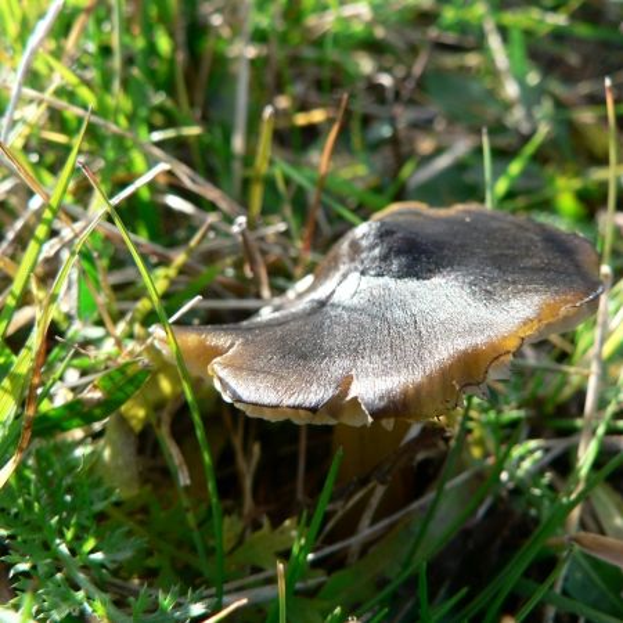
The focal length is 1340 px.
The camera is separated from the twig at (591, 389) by 169 millimeters.
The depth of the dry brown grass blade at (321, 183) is 188 millimeters.
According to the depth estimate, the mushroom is 146 millimeters from the camera.
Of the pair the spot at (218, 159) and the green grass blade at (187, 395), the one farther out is the spot at (218, 159).
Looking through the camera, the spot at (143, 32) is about 213 millimeters away.
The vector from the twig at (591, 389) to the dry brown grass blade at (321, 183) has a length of 48 millimeters.
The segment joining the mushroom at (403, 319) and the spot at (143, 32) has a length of 89 millimeters.
